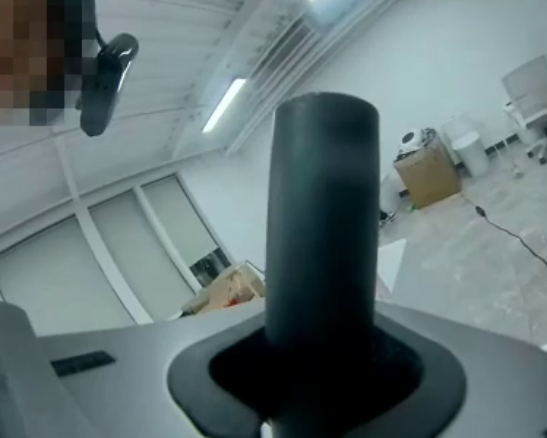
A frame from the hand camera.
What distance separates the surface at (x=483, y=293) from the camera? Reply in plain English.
The depth is 0.84 metres.

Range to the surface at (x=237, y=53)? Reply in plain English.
It's roughly 2.47 metres from the lens.

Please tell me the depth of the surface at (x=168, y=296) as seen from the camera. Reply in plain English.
It's 3.55 metres away.

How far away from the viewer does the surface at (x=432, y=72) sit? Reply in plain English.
Looks like 2.05 metres.

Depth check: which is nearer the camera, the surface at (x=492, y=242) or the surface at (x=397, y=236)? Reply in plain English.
The surface at (x=492, y=242) sits closer.

